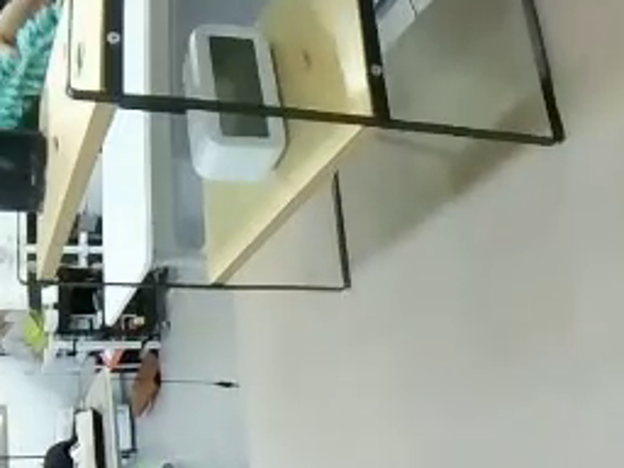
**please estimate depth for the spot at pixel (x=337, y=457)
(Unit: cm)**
About 105.0 cm.

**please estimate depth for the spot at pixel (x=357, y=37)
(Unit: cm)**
About 59.0 cm.

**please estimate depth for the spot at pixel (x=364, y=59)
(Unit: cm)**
About 58.0 cm.

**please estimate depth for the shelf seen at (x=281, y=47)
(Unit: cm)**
About 71.2 cm.

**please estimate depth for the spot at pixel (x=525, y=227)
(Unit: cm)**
About 74.5 cm.

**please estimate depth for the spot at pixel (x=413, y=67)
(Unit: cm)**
About 84.4 cm.

